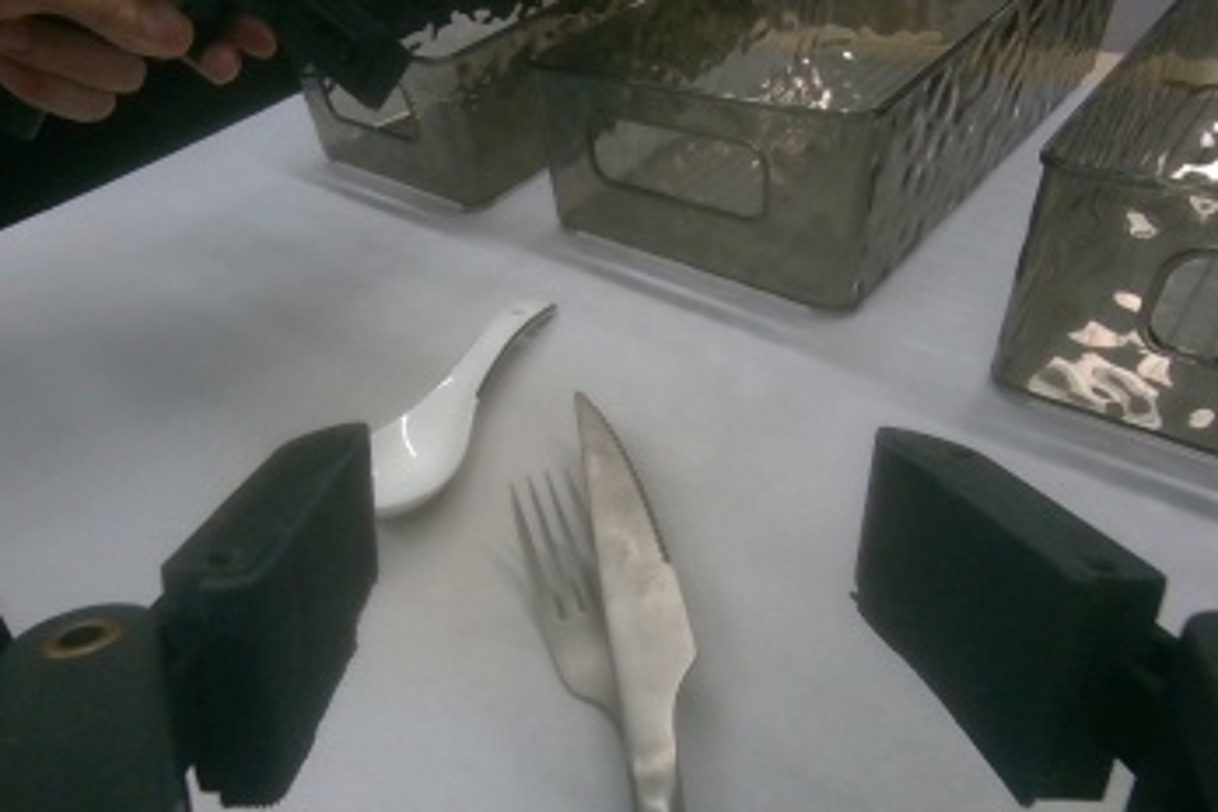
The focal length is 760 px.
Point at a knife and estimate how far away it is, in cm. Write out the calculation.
Position in the image: (638, 589)
Edges: (605, 619), (685, 608)
Span in pixels = √((685 − 605)² + (619 − 608)²) = 81 px
Physical span ≈ 2.0 cm
Depth = focal length × physical span / span in pixels = 760 × 2.0 / 81 = 18.8 cm
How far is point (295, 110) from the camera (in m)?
0.542
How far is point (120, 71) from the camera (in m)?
0.269
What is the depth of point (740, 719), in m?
0.182
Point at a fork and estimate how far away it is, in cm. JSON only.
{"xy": [561, 565], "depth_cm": 22.3}
